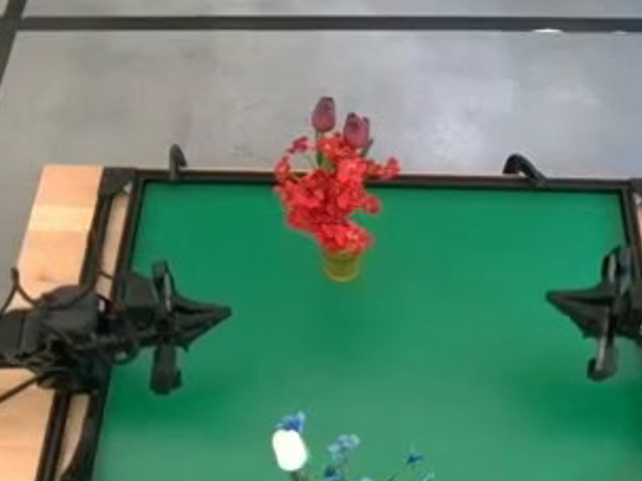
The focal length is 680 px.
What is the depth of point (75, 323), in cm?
79.6
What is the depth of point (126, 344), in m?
0.882
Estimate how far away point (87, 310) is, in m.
0.804
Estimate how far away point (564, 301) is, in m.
0.890
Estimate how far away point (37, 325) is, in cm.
86.9
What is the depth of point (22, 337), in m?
0.861
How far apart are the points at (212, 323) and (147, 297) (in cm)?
10.5
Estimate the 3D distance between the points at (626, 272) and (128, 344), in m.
0.666
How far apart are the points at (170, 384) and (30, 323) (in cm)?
19.9
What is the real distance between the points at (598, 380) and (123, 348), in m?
0.621
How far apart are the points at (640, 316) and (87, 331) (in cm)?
67.4
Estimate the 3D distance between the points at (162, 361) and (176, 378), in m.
0.029
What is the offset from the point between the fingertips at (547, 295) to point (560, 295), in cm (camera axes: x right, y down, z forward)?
1.5, 0.0, -0.7
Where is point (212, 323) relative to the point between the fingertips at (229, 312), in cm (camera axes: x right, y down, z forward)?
-2.1, 1.4, -0.9
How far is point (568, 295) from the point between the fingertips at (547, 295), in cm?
2.7
